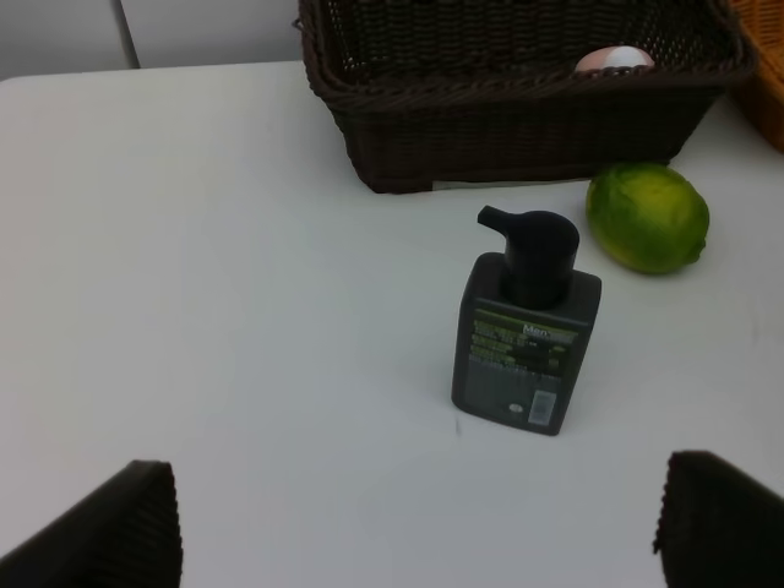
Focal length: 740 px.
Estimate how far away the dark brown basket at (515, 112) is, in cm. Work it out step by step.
Physical size ≈ 26.2 cm
Edge pixels: (316, 96), (719, 96)
Size in pixels = 719 - 316 = 403 px
Depth = focal length · physical size / size in pixels = 740 · 26.2 / 403 = 48.1 cm
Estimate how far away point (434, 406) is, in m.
0.42
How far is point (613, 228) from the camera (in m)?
0.48
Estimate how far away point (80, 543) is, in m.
0.09
